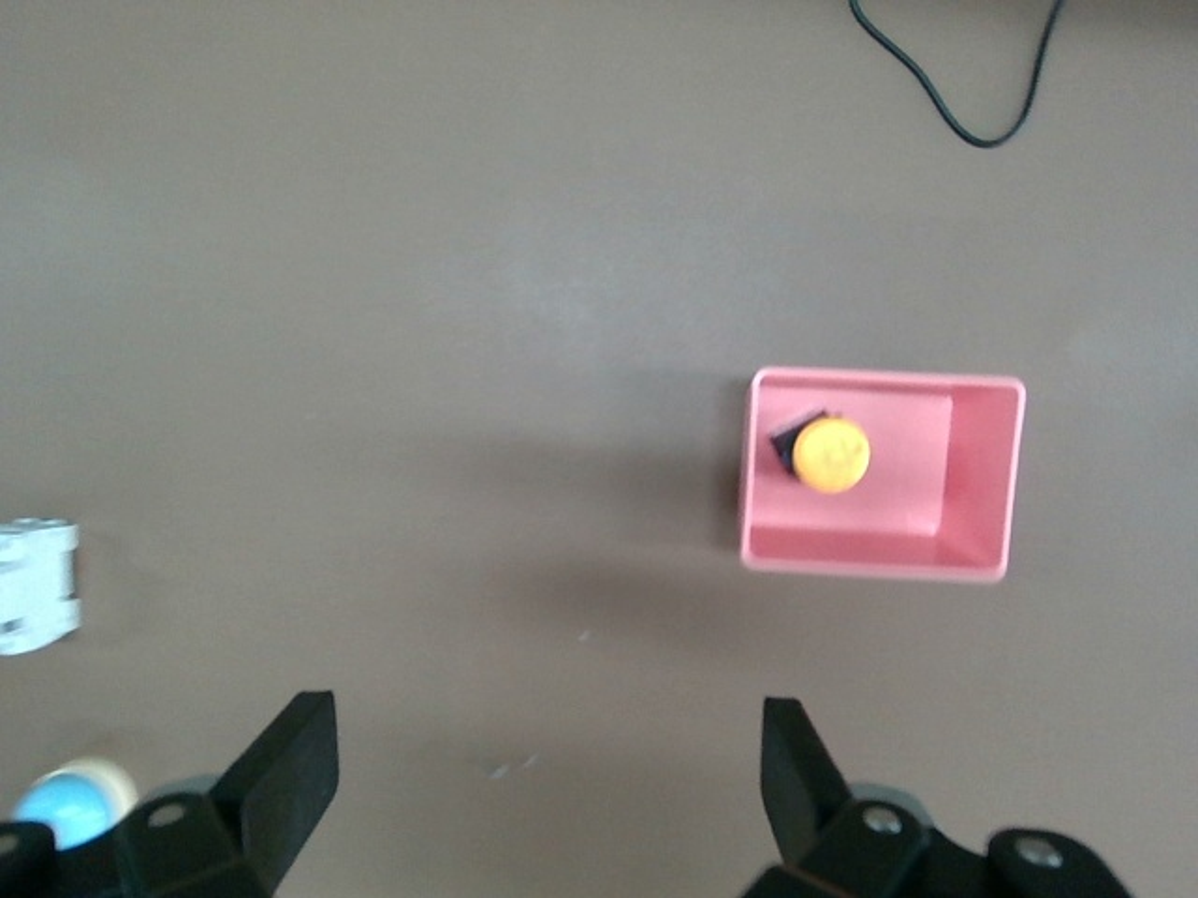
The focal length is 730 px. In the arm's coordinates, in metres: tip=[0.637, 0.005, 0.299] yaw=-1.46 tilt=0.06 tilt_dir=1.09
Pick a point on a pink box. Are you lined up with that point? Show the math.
Pink box: at (946, 477)
Where the gripper would land: (607, 505)
Gap right in the image ≈ 0.214 m
Gap up in the image ≈ 0.016 m
Image right, in the arm's axes = (cos(yaw), sin(yaw)) = (cos(-1.46), sin(-1.46)) = (0.111, -0.994)
Image up, in the arm's axes = (-sin(yaw), cos(yaw)) = (0.994, 0.111)
Move = gap right × image right + gap up × image up = 0.214 × (0.111, -0.994) + 0.016 × (0.994, 0.111) = (0.040, -0.211) m
Target = tip + move = (0.637, 0.005) + (0.040, -0.211) = (0.677, -0.206) m
Length of the move = √(0.040² + (-0.211)²) = 0.215 m
Lined up (within 0.02 m)? 0.215 ≥ 0.02, so no
